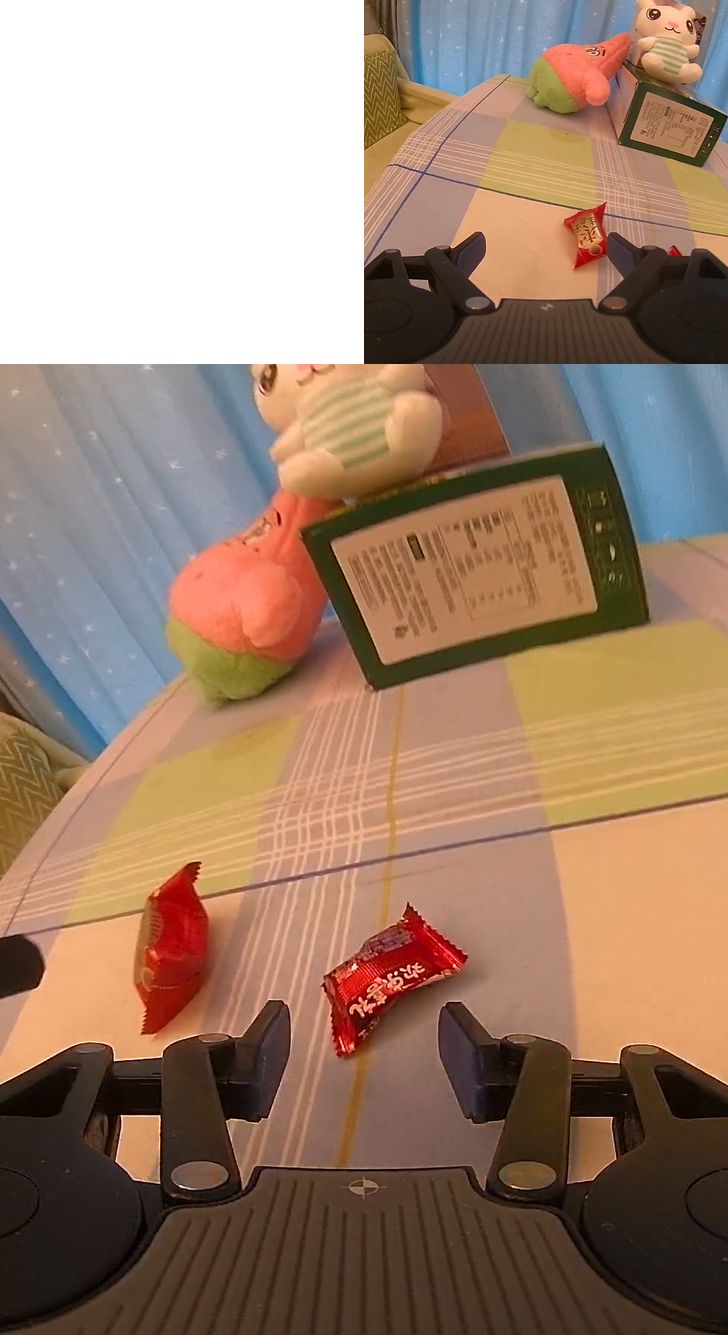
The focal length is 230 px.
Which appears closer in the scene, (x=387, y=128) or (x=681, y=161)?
(x=681, y=161)

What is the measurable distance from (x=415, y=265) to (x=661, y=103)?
15.81 inches

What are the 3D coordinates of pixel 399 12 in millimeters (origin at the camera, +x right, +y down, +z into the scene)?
(-730, -840, 768)

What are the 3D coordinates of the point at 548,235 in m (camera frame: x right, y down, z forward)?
(0.003, 0.056, 0.243)

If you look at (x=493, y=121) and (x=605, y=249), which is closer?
(x=605, y=249)

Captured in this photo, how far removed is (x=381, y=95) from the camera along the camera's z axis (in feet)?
2.50

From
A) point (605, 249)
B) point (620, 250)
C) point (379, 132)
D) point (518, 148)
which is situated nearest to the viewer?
point (620, 250)

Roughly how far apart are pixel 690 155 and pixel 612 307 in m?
0.44

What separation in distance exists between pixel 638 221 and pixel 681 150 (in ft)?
0.71

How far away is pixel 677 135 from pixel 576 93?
20.4 centimetres

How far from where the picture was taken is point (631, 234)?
262 millimetres

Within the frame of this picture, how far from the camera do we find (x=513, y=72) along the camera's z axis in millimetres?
809

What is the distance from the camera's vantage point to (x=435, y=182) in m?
0.27

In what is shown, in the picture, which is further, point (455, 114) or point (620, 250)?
point (455, 114)

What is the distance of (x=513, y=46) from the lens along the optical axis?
2.453 feet

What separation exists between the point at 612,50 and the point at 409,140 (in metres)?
0.42

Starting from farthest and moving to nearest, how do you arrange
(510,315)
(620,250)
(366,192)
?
(366,192), (620,250), (510,315)

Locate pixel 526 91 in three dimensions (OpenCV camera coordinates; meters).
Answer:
(-0.042, -0.199, 0.488)

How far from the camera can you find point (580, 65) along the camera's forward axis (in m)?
0.40

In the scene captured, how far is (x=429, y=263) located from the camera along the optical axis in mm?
81

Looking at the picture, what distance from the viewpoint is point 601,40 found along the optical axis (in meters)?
0.65

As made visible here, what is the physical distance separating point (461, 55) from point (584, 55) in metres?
0.73

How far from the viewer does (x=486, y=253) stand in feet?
0.71
